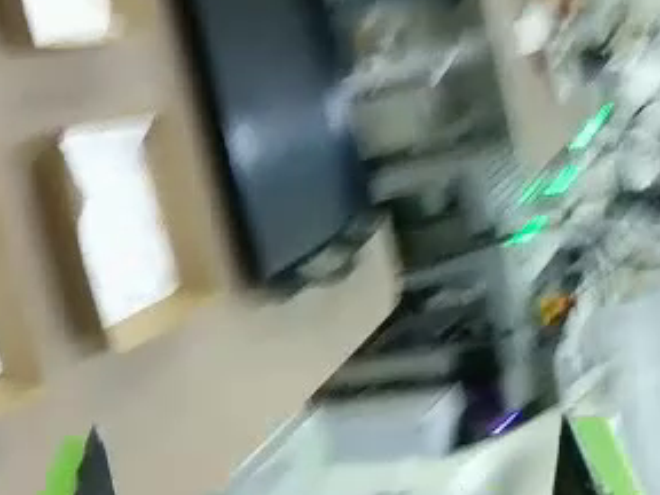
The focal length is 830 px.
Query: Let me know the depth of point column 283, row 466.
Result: Approximately 95.9 centimeters
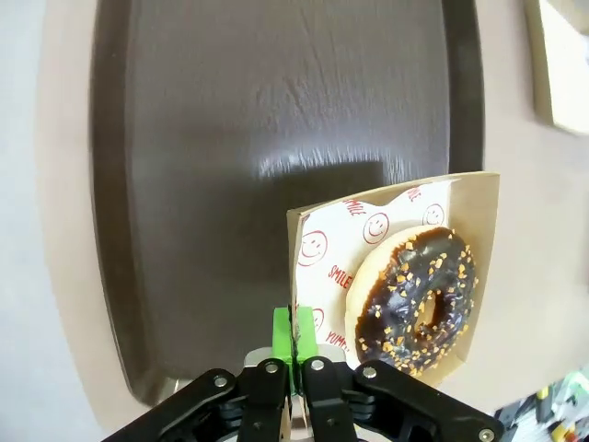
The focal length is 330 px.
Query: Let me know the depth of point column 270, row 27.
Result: Approximately 21.3 centimeters
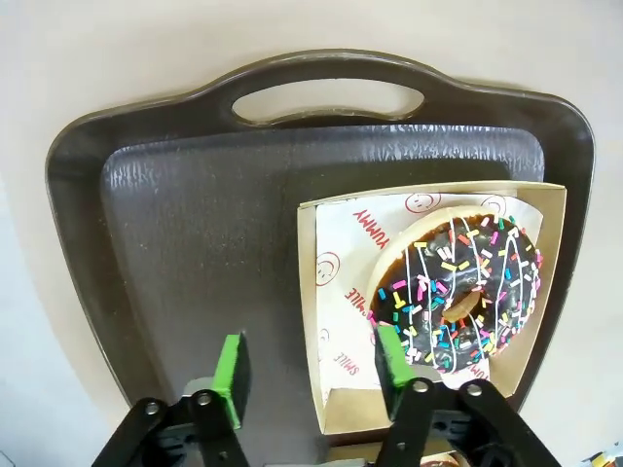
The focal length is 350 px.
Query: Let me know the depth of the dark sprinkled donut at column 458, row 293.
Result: Approximately 15.1 centimeters
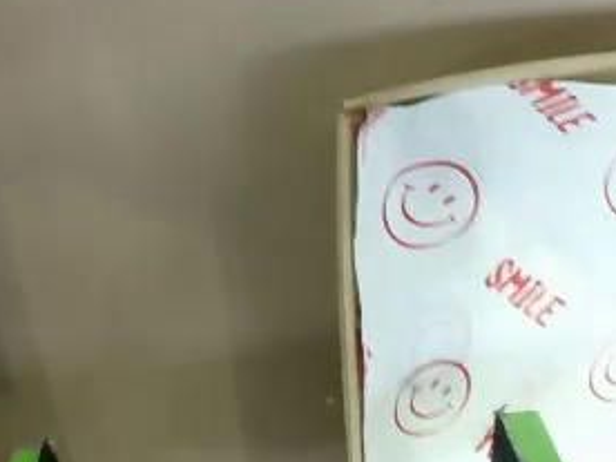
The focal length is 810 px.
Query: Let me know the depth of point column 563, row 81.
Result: Approximately 13.6 centimeters
